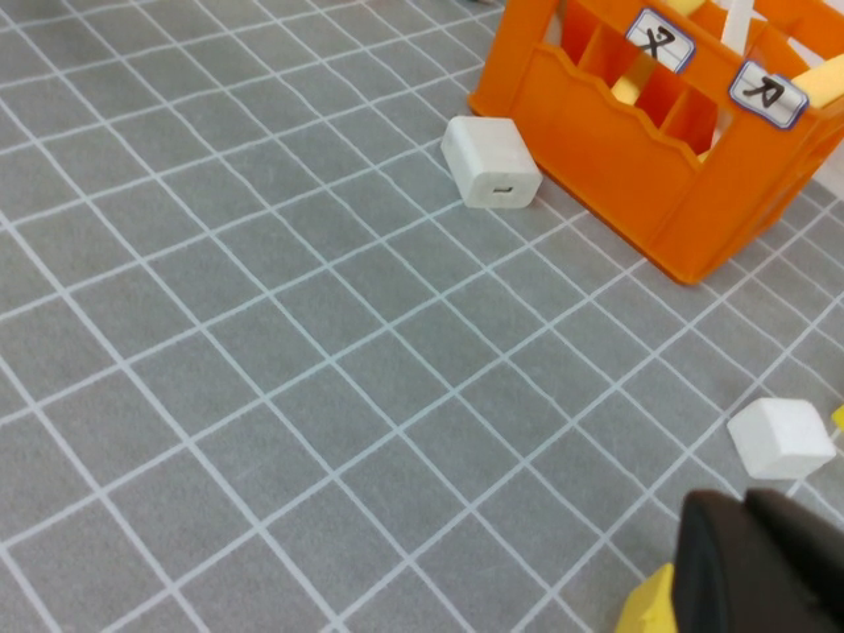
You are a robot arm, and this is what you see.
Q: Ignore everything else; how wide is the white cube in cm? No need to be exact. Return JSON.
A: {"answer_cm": 5}
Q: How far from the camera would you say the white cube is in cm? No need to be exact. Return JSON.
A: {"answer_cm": 40}
